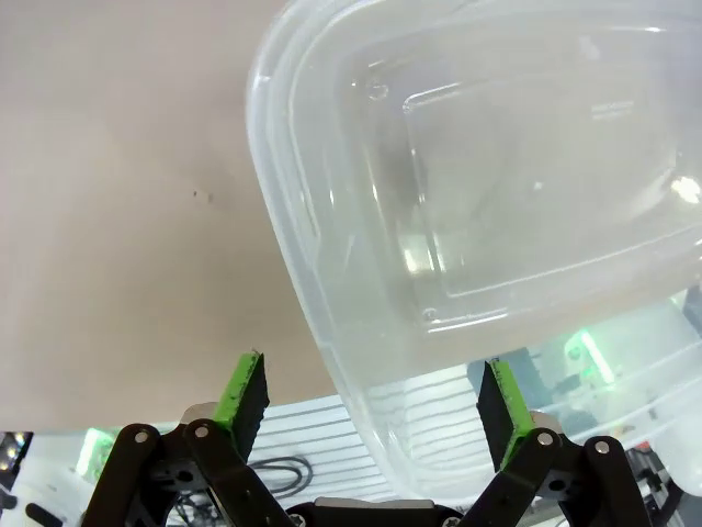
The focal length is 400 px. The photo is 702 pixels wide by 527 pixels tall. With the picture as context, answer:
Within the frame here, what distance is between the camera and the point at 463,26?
151mm

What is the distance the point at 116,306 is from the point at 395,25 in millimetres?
221

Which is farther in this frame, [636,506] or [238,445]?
[238,445]

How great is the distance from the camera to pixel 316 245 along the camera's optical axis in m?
0.198

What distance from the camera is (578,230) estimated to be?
20.4 cm

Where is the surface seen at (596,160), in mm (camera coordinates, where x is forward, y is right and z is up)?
(183, 134, 59)

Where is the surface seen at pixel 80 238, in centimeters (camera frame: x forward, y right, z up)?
(19.4, -15.7, 1.8)

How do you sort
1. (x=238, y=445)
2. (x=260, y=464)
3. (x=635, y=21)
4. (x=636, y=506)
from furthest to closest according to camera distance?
(x=260, y=464)
(x=635, y=21)
(x=238, y=445)
(x=636, y=506)

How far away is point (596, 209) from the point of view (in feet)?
0.647

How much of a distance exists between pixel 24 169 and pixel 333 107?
0.182m

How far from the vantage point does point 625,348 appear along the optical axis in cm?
33.9

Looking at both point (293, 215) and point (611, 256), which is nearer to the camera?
point (293, 215)

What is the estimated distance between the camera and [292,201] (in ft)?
0.614

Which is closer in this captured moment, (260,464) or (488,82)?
(488,82)

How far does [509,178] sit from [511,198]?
0.037 ft

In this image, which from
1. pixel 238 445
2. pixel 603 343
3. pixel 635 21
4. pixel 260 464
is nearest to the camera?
pixel 238 445

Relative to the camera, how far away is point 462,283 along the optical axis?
0.218 metres

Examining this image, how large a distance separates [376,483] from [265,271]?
512mm

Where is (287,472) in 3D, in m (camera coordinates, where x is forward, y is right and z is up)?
(0.547, -0.096, -0.309)

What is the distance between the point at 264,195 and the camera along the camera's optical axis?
7.40 inches

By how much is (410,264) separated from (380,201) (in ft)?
0.130

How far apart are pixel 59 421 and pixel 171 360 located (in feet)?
0.582

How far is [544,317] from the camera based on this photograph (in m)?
0.234
